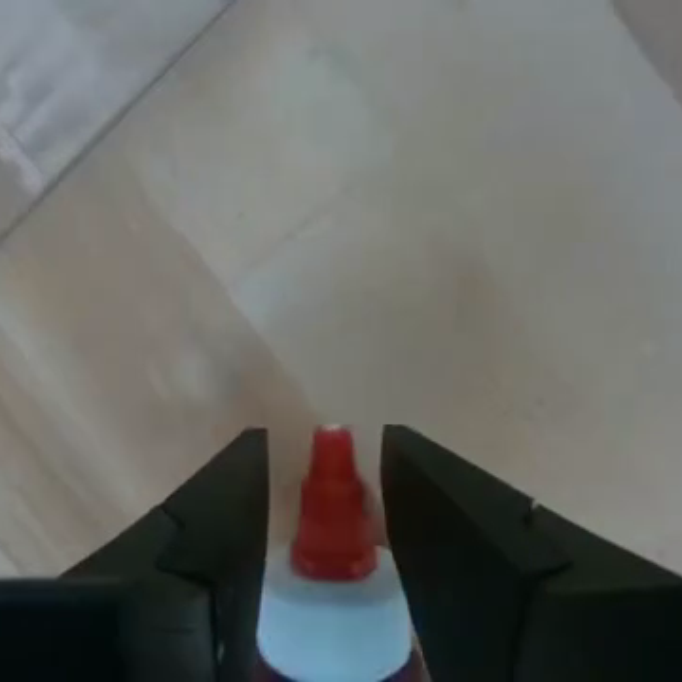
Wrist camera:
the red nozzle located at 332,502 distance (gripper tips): 0.4 in
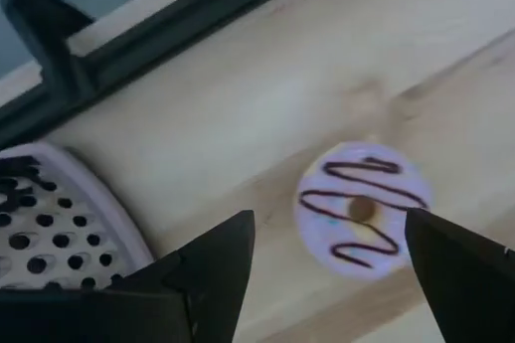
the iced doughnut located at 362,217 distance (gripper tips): 3.2 in
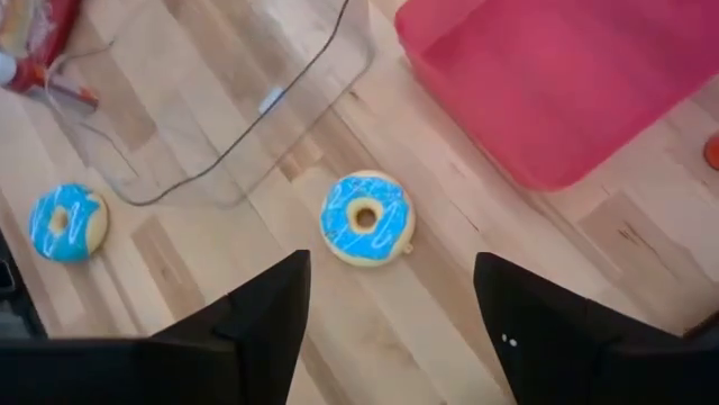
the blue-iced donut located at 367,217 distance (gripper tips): 8.0 in
